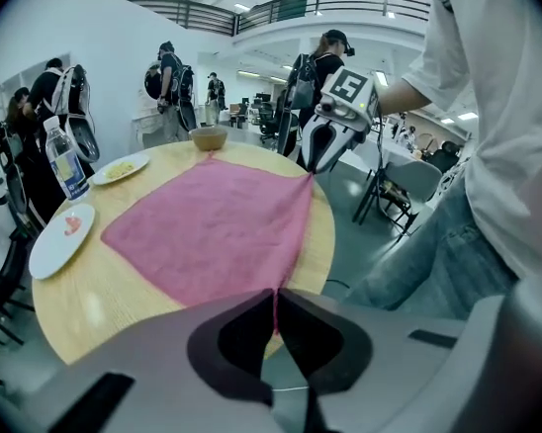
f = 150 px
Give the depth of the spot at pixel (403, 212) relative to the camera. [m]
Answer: roughly 1.337 m
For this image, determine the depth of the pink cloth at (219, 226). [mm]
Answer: roughly 188 mm
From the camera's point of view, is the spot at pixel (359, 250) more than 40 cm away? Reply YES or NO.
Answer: YES
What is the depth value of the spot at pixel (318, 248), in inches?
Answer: roughly 7.2 in
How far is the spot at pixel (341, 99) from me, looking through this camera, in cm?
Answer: roughly 19.8 cm
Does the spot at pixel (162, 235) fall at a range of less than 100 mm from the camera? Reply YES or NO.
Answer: NO
